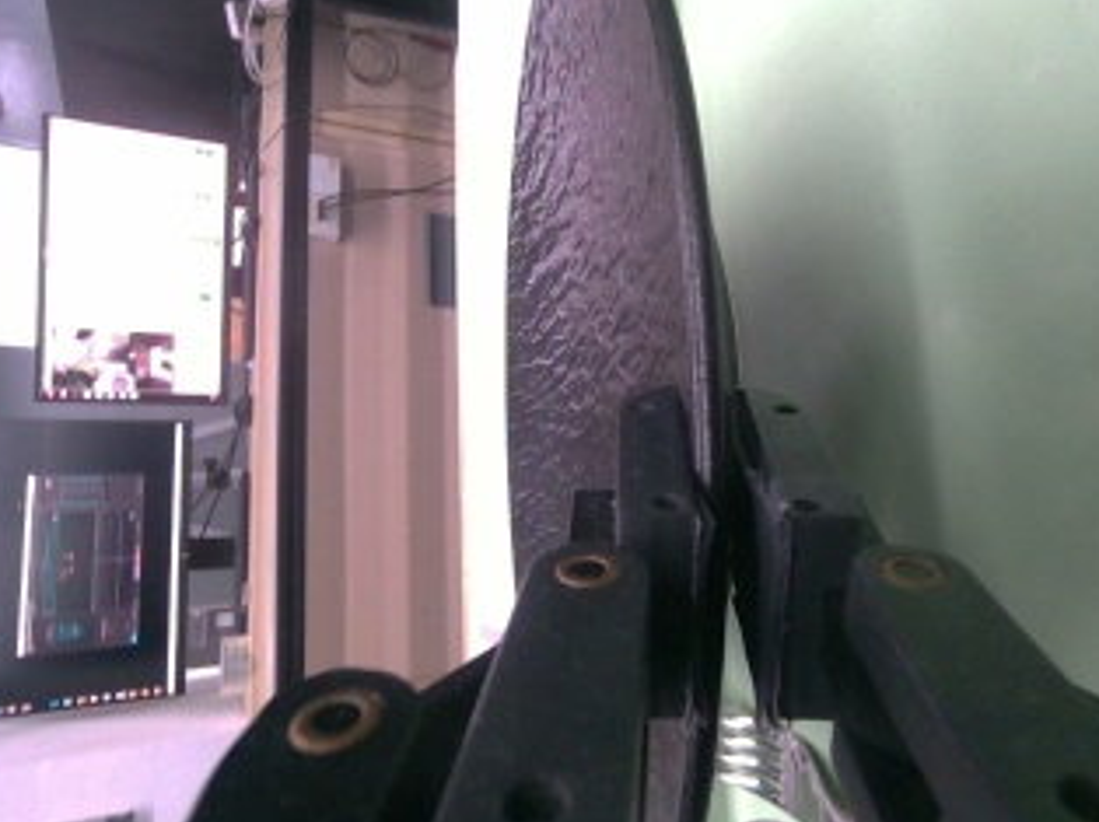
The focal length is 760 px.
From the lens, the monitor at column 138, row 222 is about 170 cm away.
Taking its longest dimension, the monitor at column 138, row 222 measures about 62 cm.
